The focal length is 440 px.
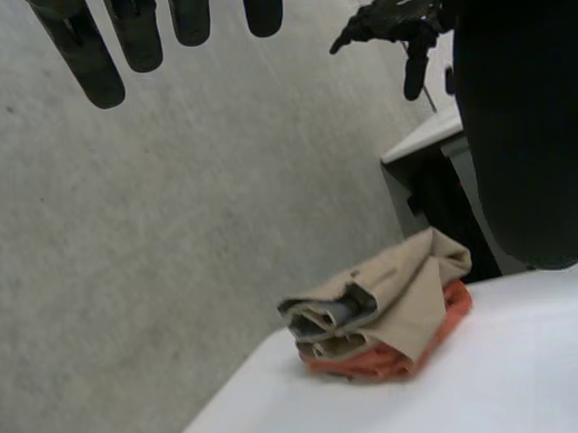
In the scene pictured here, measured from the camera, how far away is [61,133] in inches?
28.52

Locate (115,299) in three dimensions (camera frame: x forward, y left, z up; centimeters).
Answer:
(71.2, 28.6, -13.6)

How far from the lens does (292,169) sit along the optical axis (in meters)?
1.238

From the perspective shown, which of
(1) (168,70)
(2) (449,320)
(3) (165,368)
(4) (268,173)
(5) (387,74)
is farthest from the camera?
(5) (387,74)

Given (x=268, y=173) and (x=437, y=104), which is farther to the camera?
(x=437, y=104)

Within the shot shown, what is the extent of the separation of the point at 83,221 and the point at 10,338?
0.681 ft

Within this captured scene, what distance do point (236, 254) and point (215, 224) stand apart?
82 mm

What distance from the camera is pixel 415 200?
188.7 cm

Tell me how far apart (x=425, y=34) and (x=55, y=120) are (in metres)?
0.599

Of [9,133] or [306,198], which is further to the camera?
[306,198]

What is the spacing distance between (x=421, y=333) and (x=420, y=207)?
1.420 metres

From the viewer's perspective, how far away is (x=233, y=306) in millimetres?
911

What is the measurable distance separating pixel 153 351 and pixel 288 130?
0.764 m

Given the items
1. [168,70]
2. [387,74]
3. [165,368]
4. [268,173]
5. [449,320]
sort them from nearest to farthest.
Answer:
[449,320], [165,368], [168,70], [268,173], [387,74]

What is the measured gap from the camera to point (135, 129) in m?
0.848

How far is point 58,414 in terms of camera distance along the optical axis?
59.7cm

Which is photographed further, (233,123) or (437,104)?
(437,104)

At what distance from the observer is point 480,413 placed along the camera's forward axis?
1.479 feet

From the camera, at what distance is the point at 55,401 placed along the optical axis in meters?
0.598

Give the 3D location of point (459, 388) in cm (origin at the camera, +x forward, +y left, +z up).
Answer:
(50.1, -19.3, -19.4)

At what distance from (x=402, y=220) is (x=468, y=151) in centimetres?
35.8

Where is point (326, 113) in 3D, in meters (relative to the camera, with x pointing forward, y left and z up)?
(1.500, -0.128, 0.355)

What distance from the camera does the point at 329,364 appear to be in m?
0.635
